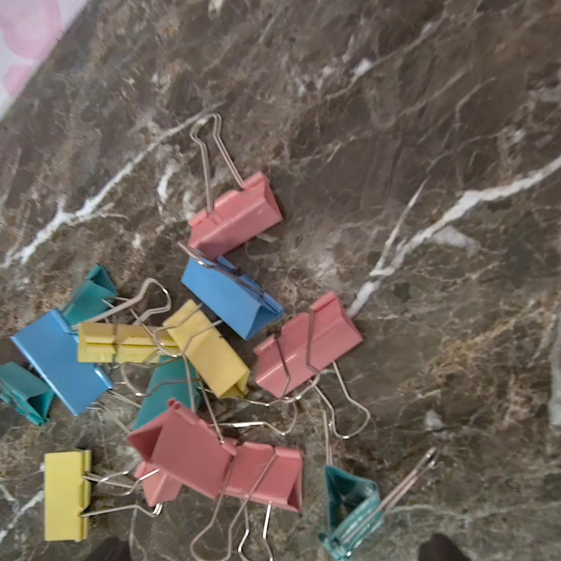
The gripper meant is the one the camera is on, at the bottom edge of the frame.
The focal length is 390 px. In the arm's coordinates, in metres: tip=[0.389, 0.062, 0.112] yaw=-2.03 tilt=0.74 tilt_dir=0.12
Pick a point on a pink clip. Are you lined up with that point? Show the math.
Pink clip: pixel (325, 321)
Where the gripper would land, going straight down: (337, 505)
Gap right in the picture: about -0.012 m
Gap up in the picture: about 0.069 m
Picture right, in the arm's axes = (cos(yaw), sin(yaw)) = (cos(-2.03), sin(-2.03)) = (-0.443, -0.896)
Picture up, in the arm's axes = (-sin(yaw), cos(yaw)) = (0.896, -0.443)
Move = gap right * picture right + gap up * picture up = -0.012 * (-0.443, -0.896) + 0.069 * (0.896, -0.443) = (0.067, -0.020) m
New position = tip + move = (0.389, 0.062) + (0.067, -0.020) = (0.456, 0.042) m
Length of the move = sqrt(0.067^2 + (-0.020)^2) = 0.070 m
Lined up (within 0.02 m)? 0.070 >= 0.02, so no
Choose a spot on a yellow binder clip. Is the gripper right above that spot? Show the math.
Yellow binder clip: pixel (109, 343)
Where the gripper would land, going straight down: (337, 505)
Gap right in the picture: about -0.117 m
Gap up in the picture: about 0.061 m
Picture right, in the arm's axes = (cos(yaw), sin(yaw)) = (cos(-2.03), sin(-2.03)) = (-0.443, -0.896)
Picture up, in the arm's axes = (-sin(yaw), cos(yaw)) = (0.896, -0.443)
Move = gap right * picture right + gap up * picture up = -0.117 * (-0.443, -0.896) + 0.061 * (0.896, -0.443) = (0.106, 0.078) m
New position = tip + move = (0.389, 0.062) + (0.106, 0.078) = (0.495, 0.140) m
Length of the move = sqrt(0.106^2 + 0.078^2) = 0.132 m
Lined up (within 0.02 m)? 0.132 >= 0.02, so no
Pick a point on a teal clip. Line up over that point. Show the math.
Teal clip: pixel (97, 290)
Where the gripper would land, going straight down: (337, 505)
Gap right in the picture: about -0.160 m
Gap up in the picture: about 0.097 m
Picture right, in the arm's axes = (cos(yaw), sin(yaw)) = (cos(-2.03), sin(-2.03)) = (-0.443, -0.896)
Picture up, in the arm's axes = (-sin(yaw), cos(yaw)) = (0.896, -0.443)
Move = gap right * picture right + gap up * picture up = -0.160 * (-0.443, -0.896) + 0.097 * (0.896, -0.443) = (0.158, 0.100) m
New position = tip + move = (0.389, 0.062) + (0.158, 0.100) = (0.547, 0.162) m
Length of the move = sqrt(0.158^2 + 0.100^2) = 0.187 m
Lined up to begin with (within 0.02 m)? 0.187 >= 0.02, so no
